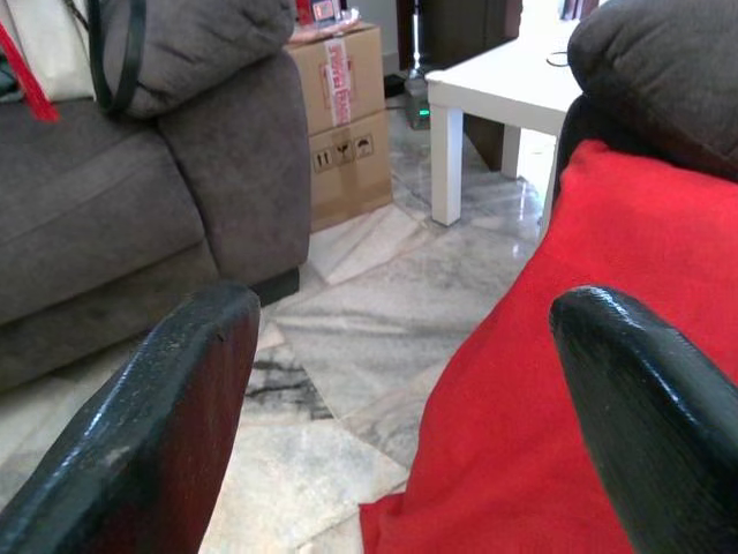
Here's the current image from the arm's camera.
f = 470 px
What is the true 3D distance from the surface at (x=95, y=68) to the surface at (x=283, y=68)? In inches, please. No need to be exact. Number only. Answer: 10
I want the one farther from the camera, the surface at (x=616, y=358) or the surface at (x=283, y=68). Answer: surface at (x=283, y=68)
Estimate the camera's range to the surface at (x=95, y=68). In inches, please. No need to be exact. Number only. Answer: 25
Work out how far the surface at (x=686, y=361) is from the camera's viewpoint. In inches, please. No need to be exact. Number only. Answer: 3
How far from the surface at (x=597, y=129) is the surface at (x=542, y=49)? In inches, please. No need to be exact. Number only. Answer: 23
